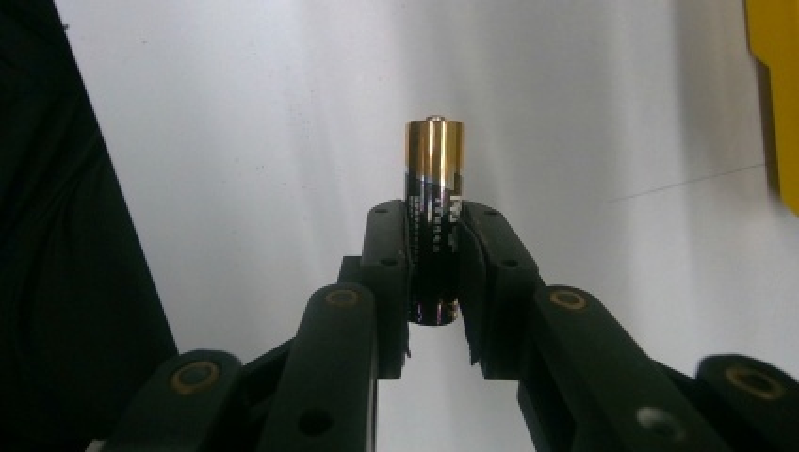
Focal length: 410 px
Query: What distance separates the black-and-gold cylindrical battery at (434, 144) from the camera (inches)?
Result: About 3.8 inches from the camera.
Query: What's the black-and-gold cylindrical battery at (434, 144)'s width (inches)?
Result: 0.5 inches or so.
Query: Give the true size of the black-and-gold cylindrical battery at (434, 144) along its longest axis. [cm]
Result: Probably 5.2 centimeters.
